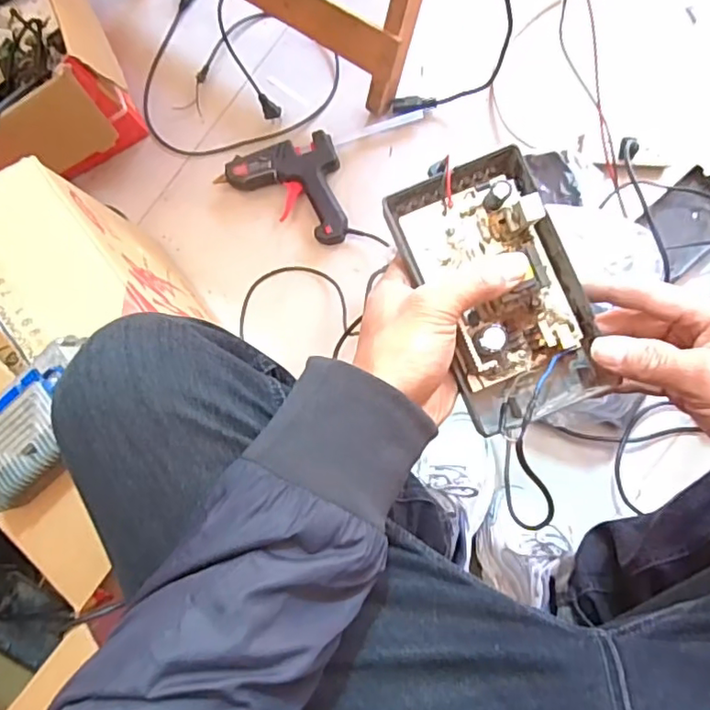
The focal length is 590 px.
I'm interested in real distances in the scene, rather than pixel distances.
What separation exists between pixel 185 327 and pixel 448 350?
16.2 centimetres

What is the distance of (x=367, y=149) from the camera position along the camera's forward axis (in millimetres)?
850

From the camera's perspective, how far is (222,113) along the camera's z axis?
0.877 m

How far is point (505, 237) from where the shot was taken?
0.384 meters

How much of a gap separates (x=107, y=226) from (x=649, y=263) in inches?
24.92

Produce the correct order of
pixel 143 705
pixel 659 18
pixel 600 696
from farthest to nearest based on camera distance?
pixel 659 18 > pixel 600 696 > pixel 143 705

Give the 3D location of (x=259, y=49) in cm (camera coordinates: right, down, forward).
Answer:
(-14.3, -45.5, 87.6)

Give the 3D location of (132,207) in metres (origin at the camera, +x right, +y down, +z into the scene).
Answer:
(-0.339, -0.225, 0.895)

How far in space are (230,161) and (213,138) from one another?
0.060 meters

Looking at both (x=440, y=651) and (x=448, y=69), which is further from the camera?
(x=448, y=69)

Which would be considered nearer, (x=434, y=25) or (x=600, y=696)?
(x=600, y=696)

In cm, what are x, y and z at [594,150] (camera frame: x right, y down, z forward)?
(31.2, -26.6, 76.3)

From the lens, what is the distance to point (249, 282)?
857 mm

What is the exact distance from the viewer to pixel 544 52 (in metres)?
0.810

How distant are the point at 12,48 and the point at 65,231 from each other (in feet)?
1.655

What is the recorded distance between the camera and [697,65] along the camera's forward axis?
0.781 meters

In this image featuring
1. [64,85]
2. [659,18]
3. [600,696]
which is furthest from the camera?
[659,18]

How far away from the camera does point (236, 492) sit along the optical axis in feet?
0.999

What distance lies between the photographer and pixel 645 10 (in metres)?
0.797

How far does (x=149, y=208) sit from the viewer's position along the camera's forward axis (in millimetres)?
895

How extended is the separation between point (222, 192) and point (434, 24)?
39.2 centimetres

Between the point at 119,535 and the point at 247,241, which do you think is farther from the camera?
the point at 247,241

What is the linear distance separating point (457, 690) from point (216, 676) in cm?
15.1
